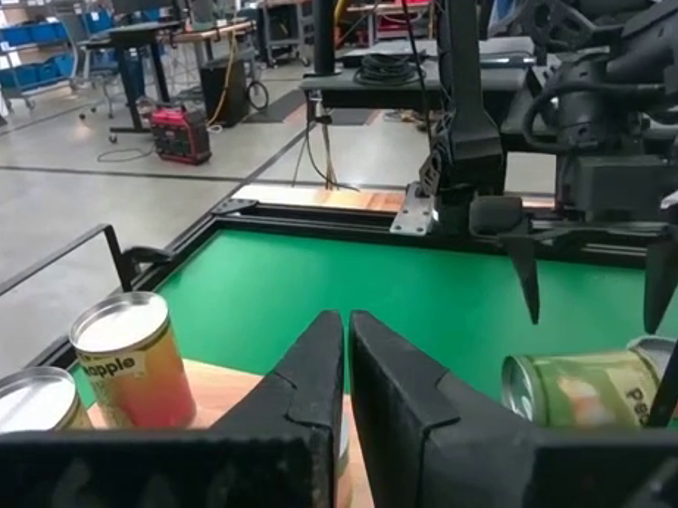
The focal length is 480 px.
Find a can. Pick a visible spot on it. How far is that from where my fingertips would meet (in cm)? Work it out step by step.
Where the fingertips would meet: pixel (345, 330), depth ≈ 11.0 cm
Can: pixel (122, 337), depth ≈ 32.0 cm
Forward = object depth - fingertip depth = 32.0 - 11.0 = 21.0 cm
Right of the fingertips ≈ -13.0 cm
Down from the fingertips ≈ 4.2 cm
Straight-line distance = √(forward² + right² + down²) = √(21.0² + (-13.0)² + 4.2²) = 25.1 cm
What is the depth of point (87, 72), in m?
5.225
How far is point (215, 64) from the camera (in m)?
4.531
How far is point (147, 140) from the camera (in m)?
4.480
